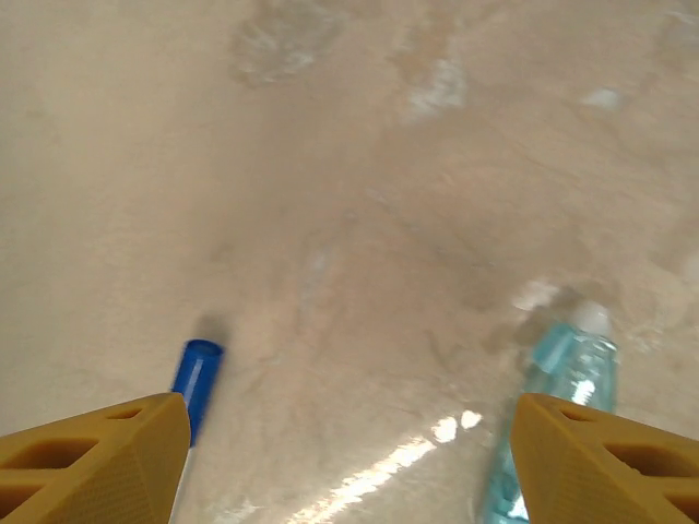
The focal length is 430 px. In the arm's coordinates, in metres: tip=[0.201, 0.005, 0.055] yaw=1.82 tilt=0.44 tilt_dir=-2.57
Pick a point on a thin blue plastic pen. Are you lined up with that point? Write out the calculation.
Thin blue plastic pen: at (198, 374)
Where the gripper would land: (371, 357)
Gap right in the image ≈ -0.055 m
Gap up in the image ≈ -0.006 m
Image right, in the arm's axes = (cos(yaw), sin(yaw)) = (cos(1.82), sin(1.82)) = (-0.247, 0.969)
Image up, in the arm's axes = (-sin(yaw), cos(yaw)) = (-0.969, -0.247)
Move = gap right × image right + gap up × image up = -0.055 × (-0.247, 0.969) + (-0.006) × (-0.969, -0.247) = (0.019, -0.052) m
New position = tip + move = (0.201, 0.005) + (0.019, -0.052) = (0.220, -0.047) m
Length of the move = √(0.019² + (-0.052)²) = 0.055 m
Lined up (within 0.02 m)? 0.055 ≥ 0.02, so no
